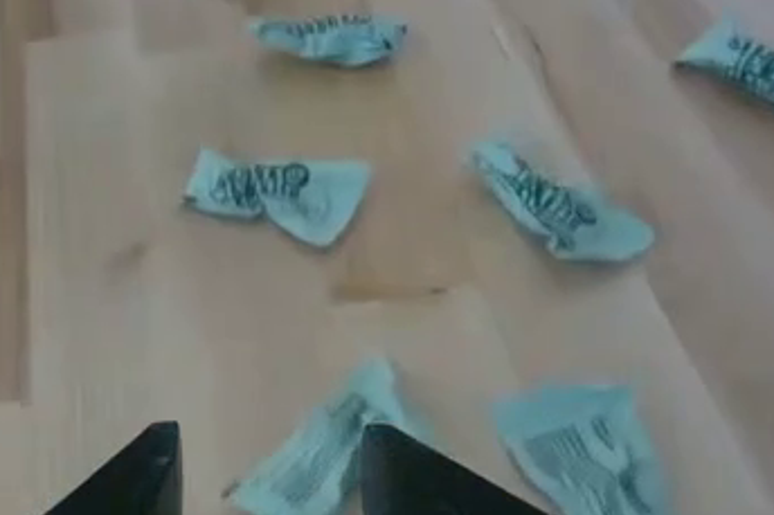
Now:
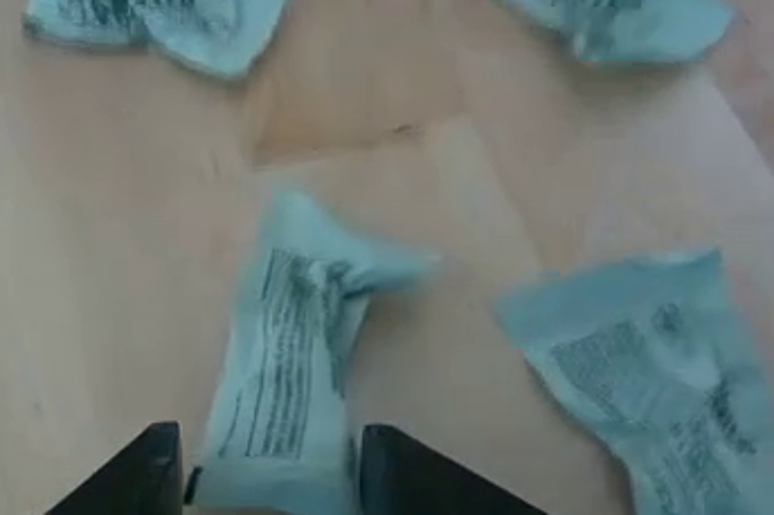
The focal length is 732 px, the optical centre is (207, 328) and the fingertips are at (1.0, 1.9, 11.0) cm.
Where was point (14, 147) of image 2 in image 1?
[173, 280]
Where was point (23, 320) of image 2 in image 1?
[174, 395]
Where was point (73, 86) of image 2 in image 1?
[214, 243]
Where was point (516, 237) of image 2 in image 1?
[504, 367]
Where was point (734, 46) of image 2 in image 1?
[657, 253]
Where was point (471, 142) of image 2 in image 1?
[479, 302]
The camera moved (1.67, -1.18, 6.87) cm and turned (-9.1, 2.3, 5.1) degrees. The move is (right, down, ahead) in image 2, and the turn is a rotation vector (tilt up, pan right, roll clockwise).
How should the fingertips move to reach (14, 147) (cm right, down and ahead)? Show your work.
In image 1: (173, 280)
Lens distortion: small
With the camera's turn undone = (173, 280) rotated by (9.1, -2.3, -5.1) degrees = (133, 166)
Parallax in x = 133 - 14 = 119 px
Pixels from centre = 133 - 207 = -74 px
Depth = (focal length · move right - pixels from centre · move ahead) / parallax = (732 · 1.67 - (-74) · 6.87) / 119 = (1222.44 - (-508.38)) / 119 = 1730.82 / 119 = 14.5 cm
Right of the camera = (x - centre x) · depth / focal length = (14 - 207) · 14.5 / 732 = -3.8 cm
Down from the camera = (y - centre y) · depth / focal length = (147 - 328) · 14.5 / 732 = -3.6 cm
Offset = (right, down, depth) - fingertips = (-3.8, -3.6, 14.5) - (1.0, 1.9, 11.0) = (-4.8, -5.5, 3.5) cm
Between the fingers? no
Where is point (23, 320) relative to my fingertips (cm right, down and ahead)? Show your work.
In image 1: (174, 395)
Lens distortion: small
With the camera's turn undone = (174, 395) rotated by (9.1, -2.3, -5.1) degrees = (145, 283)
Parallax in x = 145 - 23 = 122 px
Pixels from centre = 145 - 207 = -62 px
Depth = (focal length · move right - pixels from centre · move ahead) / parallax = (732 · 1.67 - (-62) · 6.87) / 122 = (1222.44 - (-425.94)) / 122 = 1648.38 / 122 = 13.5 cm
Right of the camera = (x - centre x) · depth / focal length = (23 - 207) · 13.5 / 732 = -3.4 cm
Down from the camera = (y - centre y) · depth / focal length = (320 - 328) · 13.5 / 732 = -0.1 cm
Offset = (right, down, depth) - fingertips = (-3.4, -0.1, 13.5) - (1.0, 1.9, 11.0) = (-4.4, -2.0, 2.5) cm
Between the fingers? no
